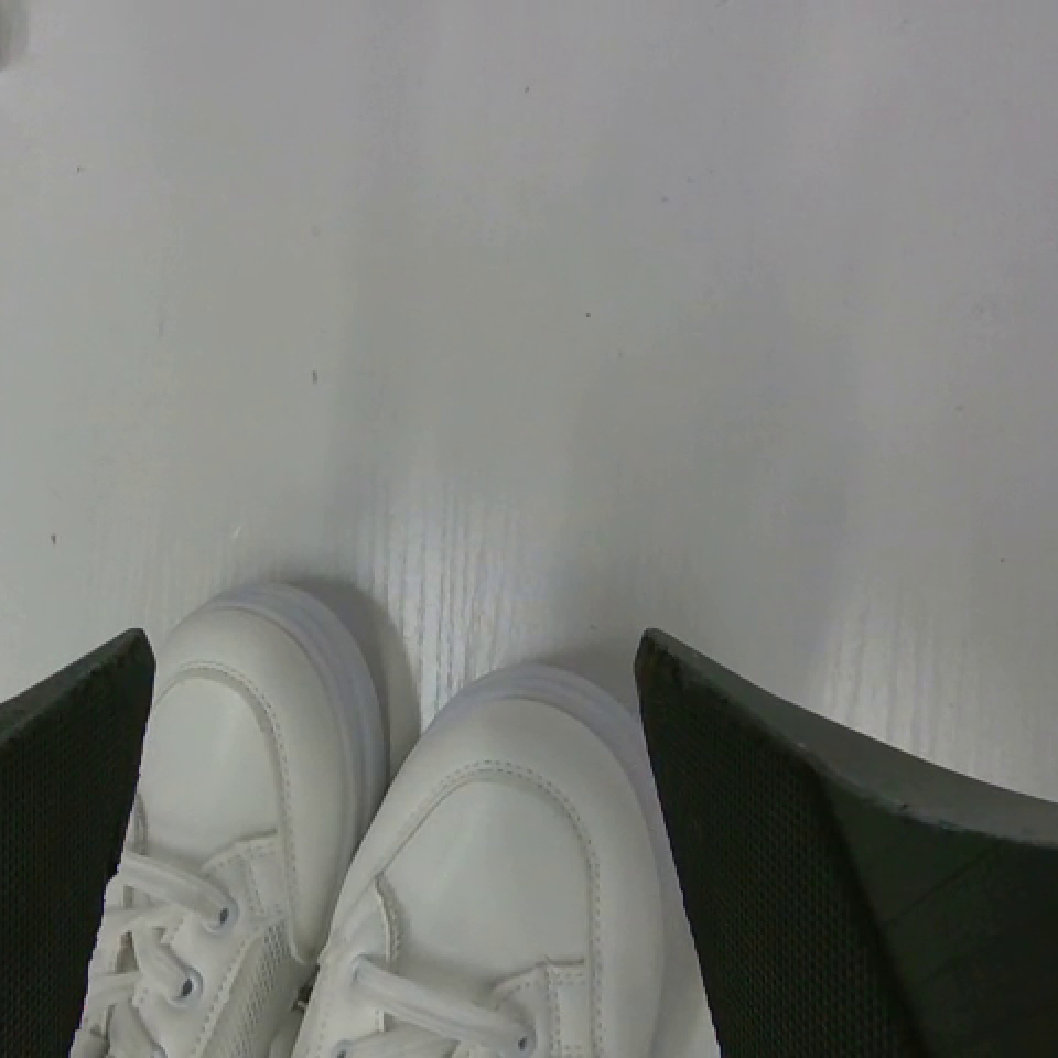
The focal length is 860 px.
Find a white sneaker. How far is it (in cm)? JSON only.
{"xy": [497, 924], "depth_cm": 20.2}
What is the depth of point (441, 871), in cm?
20.8
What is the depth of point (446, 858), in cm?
20.8
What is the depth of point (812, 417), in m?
0.223
